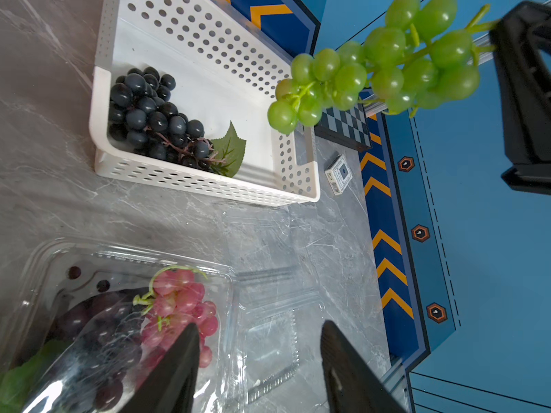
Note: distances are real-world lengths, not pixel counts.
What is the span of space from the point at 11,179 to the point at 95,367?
15.9 cm

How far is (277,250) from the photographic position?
0.390 metres

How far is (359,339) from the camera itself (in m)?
0.526

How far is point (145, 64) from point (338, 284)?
493 mm

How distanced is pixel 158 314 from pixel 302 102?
20.1 centimetres

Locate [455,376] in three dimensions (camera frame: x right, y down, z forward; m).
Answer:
(0.434, 0.385, 0.593)

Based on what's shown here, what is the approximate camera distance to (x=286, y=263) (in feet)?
1.307

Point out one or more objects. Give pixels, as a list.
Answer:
- white basket (189, 182)

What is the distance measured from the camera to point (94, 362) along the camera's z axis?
0.147 m

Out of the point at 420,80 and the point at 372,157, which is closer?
the point at 420,80

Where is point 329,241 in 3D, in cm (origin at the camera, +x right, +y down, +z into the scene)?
(11.6, 7.1, 51.4)

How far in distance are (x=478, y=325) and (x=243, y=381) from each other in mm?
586

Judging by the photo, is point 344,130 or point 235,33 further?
point 344,130

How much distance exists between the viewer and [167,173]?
218mm

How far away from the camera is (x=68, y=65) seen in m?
0.220

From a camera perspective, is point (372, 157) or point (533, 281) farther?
point (372, 157)

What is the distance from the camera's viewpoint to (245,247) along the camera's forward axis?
0.341 meters

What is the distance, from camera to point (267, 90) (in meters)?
0.410
